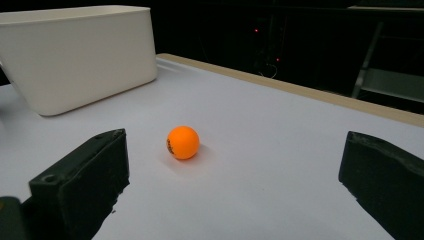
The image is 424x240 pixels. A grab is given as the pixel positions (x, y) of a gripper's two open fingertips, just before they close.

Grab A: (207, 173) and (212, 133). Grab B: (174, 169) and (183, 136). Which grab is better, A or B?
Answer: B

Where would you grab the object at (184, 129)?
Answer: [[155, 156], [212, 147]]

